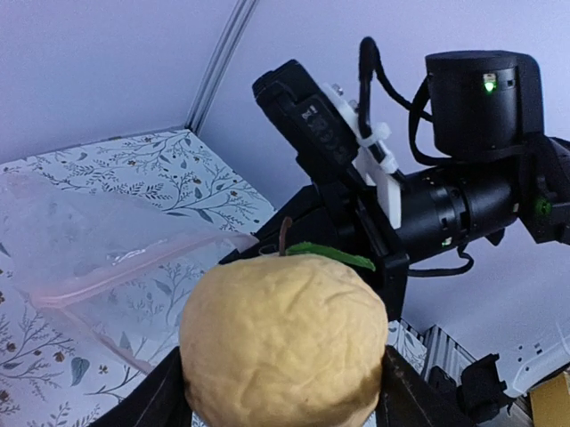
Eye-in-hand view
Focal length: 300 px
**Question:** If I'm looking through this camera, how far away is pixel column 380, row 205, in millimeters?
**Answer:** 153 millimeters

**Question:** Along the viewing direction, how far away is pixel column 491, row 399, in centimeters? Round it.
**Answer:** 28 centimeters

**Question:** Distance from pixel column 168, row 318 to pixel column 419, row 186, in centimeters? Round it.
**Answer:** 31 centimeters

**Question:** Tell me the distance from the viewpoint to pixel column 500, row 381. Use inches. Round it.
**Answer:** 11 inches

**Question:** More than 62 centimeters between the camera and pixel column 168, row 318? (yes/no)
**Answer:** No

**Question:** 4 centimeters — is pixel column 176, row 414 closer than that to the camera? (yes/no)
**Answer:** No

